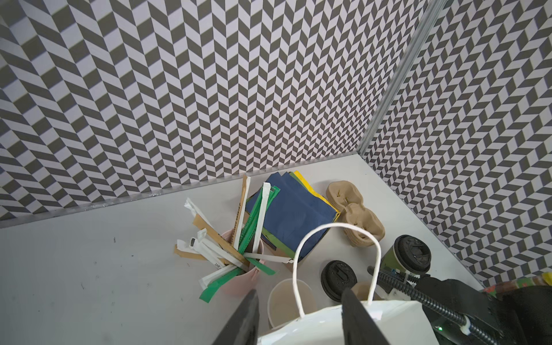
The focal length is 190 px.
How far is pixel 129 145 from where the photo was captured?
439 millimetres

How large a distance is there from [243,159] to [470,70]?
0.708m

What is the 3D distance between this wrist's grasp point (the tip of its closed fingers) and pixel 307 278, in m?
0.419

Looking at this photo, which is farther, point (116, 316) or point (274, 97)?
point (274, 97)

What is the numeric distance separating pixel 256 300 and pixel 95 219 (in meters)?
0.590

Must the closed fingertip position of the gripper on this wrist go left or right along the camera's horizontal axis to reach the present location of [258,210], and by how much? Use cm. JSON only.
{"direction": "left", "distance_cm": 6.9}

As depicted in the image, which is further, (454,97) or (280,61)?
(454,97)

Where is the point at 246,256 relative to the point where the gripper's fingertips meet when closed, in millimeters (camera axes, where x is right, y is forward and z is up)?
(-92, 286, -82)

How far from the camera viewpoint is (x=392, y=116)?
0.772m

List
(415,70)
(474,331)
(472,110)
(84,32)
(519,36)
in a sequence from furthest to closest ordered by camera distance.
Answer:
(415,70) → (472,110) → (519,36) → (84,32) → (474,331)

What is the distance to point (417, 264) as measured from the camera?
0.430 metres

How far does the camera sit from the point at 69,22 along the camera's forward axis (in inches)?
11.44

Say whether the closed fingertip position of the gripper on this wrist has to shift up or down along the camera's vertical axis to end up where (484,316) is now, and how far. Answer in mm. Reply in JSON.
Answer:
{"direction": "down", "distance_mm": 90}

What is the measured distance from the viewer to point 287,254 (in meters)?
0.474

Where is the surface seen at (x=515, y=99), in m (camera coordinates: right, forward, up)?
(0.561, 0.488, 0.208)

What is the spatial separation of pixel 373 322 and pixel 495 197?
0.731m

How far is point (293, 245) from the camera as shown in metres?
0.473

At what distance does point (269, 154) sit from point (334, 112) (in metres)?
0.277

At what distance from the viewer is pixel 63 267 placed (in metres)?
0.386

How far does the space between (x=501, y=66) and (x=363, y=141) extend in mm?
472

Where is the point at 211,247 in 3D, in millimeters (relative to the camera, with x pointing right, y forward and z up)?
(-124, 295, -90)

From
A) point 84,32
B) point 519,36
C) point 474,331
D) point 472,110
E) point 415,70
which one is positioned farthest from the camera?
point 415,70

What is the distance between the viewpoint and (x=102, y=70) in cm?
33.9

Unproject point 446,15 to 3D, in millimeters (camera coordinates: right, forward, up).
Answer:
(451, 573, 473)

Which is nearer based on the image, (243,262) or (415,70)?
(243,262)

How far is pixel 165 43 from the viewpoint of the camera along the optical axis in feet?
1.173

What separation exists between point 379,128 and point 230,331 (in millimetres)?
904
